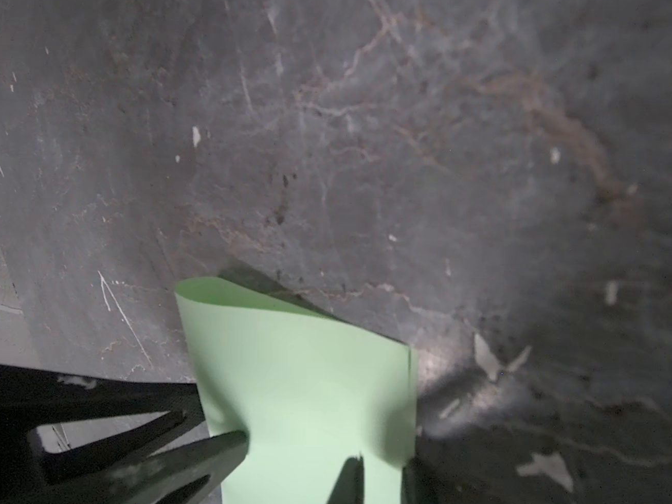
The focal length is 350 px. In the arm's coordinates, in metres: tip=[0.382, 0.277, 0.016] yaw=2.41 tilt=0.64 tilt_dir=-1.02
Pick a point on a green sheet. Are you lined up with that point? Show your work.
Green sheet: at (304, 380)
Where the gripper would land if lowered vertically: (392, 461)
Error right in the image ≈ -0.033 m
Error up in the image ≈ 0.014 m
Image right, in the arm's axes = (cos(yaw), sin(yaw)) = (cos(2.41), sin(2.41)) = (-0.744, 0.668)
Image up, in the arm's axes = (-sin(yaw), cos(yaw)) = (-0.668, -0.744)
Move = error right · image right + error up · image up = -0.033 · (-0.744, 0.668) + 0.014 · (-0.668, -0.744) = (0.015, -0.032) m
New position = tip + move = (0.382, 0.277) + (0.015, -0.032) = (0.397, 0.245) m
Length of the move = √(0.015² + (-0.032)²) = 0.035 m
Lined up (within 0.02 m)? 0.035 ≥ 0.02, so no
